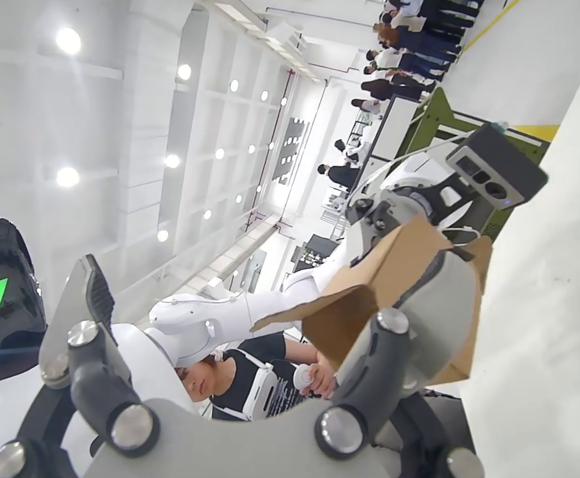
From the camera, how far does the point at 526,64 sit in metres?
1.957

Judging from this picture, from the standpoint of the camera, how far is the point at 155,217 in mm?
4908

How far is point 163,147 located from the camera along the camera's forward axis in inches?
178.80

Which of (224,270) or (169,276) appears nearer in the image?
(169,276)

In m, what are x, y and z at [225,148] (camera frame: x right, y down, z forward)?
(-1.487, -2.034, 5.969)

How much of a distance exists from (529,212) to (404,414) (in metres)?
0.543

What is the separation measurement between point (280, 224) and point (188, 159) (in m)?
2.845

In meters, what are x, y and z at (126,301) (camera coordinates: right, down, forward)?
(-3.176, 1.208, 4.898)

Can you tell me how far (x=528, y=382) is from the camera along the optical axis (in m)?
0.360

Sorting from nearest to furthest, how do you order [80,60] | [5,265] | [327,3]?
[5,265] → [80,60] → [327,3]

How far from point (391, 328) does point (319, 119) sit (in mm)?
7246

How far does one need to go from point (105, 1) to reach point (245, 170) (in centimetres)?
418.4

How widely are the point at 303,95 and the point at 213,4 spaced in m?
2.927

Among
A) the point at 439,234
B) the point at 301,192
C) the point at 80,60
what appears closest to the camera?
the point at 439,234

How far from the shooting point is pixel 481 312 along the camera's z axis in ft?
1.694

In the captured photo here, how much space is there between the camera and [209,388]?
807 mm

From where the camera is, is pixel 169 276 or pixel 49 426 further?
pixel 169 276

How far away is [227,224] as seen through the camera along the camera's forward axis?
22.562ft

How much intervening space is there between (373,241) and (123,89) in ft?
16.462

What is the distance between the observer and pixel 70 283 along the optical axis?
90 millimetres

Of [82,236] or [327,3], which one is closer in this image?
[82,236]

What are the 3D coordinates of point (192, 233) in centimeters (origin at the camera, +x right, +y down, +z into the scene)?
(-228.7, -13.6, 606.8)

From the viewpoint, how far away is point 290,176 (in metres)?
7.237
